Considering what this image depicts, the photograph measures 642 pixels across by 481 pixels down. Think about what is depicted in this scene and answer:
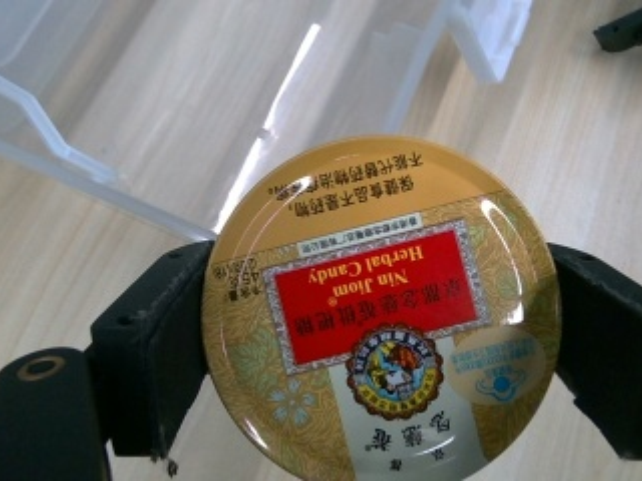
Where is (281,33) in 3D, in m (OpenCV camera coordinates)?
(-0.024, -0.130, 0.273)

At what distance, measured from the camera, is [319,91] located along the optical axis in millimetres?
263

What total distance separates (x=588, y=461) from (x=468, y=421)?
7.45 inches

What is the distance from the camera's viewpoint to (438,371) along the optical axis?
79 millimetres

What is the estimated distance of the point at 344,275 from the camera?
0.263 feet

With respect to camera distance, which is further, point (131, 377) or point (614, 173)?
point (614, 173)

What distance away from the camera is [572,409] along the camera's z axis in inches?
8.60

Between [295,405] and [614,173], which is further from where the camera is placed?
[614,173]

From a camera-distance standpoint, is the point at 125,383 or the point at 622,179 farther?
the point at 622,179

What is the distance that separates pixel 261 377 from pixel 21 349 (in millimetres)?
215

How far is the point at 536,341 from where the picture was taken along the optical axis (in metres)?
0.079

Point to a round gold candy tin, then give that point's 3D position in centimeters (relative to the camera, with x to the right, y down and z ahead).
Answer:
[382, 309], at (1.1, 1.3, 7.9)

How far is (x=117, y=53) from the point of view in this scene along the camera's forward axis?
27.2cm

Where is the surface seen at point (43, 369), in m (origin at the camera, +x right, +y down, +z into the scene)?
(-0.042, 0.019, 0.066)

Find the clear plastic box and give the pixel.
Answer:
(33, 111)

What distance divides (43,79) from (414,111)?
0.744 feet

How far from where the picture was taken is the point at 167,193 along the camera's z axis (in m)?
0.251

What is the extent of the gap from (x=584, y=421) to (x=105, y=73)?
335 millimetres

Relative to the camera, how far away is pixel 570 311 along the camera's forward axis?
85 millimetres
